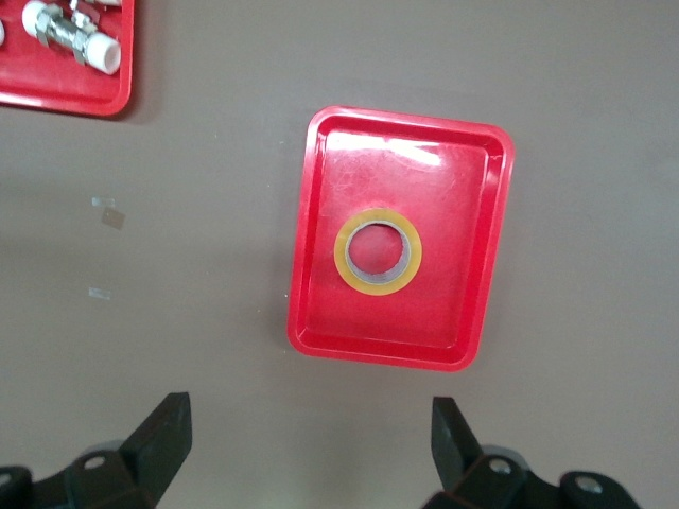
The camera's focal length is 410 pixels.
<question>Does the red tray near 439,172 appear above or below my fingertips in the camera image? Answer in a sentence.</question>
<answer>The red tray near 439,172 appears above the fingertips in the camera image.</answer>
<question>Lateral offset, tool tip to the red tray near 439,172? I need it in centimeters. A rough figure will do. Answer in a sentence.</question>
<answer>To line the gripper up with the red tray near 439,172, it needs to move 15 cm to the right.</answer>
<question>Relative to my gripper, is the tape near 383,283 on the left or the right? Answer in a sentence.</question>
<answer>To reach the tape near 383,283, the hand has to go right.</answer>
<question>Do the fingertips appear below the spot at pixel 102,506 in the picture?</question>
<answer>No.</answer>
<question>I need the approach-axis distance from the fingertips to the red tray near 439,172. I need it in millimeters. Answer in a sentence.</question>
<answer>To be level with the red tray near 439,172, the gripper must still advance 403 mm.</answer>
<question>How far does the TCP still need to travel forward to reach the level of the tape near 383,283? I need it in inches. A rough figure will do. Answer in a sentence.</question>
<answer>The tape near 383,283 lies ahead of the gripper tips, along the gripper axis, by 15 in.</answer>
